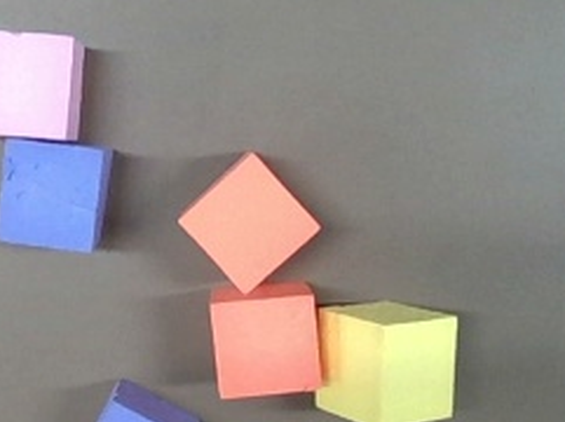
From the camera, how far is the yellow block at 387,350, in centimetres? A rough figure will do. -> 52 cm
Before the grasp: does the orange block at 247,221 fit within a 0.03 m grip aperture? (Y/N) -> N
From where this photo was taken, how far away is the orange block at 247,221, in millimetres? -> 533 mm
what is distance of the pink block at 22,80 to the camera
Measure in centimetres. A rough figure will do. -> 53 cm
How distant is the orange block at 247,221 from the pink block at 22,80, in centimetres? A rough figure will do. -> 15 cm
